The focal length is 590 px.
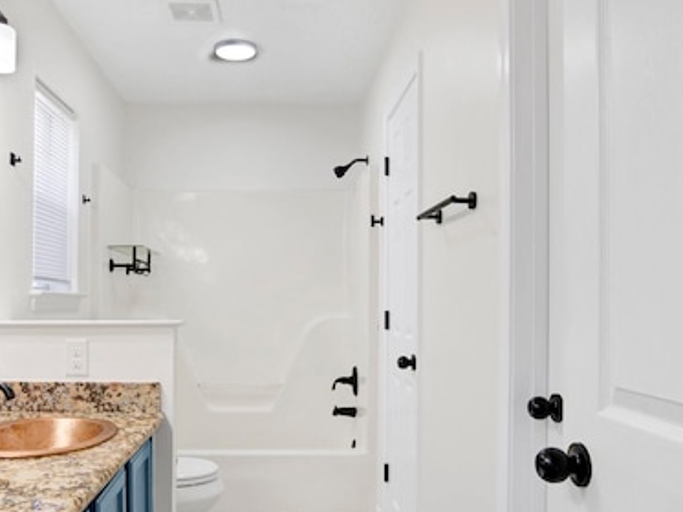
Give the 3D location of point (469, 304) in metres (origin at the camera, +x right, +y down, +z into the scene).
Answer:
(0.36, 0.14, 1.76)

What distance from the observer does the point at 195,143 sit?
386cm

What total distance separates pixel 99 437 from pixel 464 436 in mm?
1056

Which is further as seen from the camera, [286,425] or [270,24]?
[286,425]

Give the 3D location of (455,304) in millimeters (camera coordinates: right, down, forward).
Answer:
(345, 157, 1902)

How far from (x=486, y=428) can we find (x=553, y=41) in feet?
3.16

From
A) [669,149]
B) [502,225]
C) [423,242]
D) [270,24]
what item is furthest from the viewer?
[270,24]

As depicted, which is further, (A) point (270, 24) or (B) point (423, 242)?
(A) point (270, 24)

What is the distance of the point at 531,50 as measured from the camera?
1.48 metres

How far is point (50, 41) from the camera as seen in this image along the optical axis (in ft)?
7.99

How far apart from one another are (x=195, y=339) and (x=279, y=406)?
2.33 feet

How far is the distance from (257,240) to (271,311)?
1.59 feet

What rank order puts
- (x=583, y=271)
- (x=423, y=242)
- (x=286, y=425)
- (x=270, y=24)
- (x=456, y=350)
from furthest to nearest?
1. (x=286, y=425)
2. (x=270, y=24)
3. (x=423, y=242)
4. (x=456, y=350)
5. (x=583, y=271)

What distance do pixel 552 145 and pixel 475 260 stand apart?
392 millimetres

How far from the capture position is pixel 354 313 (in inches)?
149

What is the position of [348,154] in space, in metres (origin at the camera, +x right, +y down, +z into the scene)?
(0.03, -0.67, 4.00)

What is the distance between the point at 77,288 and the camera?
2790 mm

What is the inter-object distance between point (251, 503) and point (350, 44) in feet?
8.16

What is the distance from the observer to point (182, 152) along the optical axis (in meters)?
3.85

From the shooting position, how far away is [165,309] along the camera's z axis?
3741mm

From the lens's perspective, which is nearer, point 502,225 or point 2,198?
point 502,225

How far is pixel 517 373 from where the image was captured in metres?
1.42

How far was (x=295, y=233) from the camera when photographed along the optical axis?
3.91 m
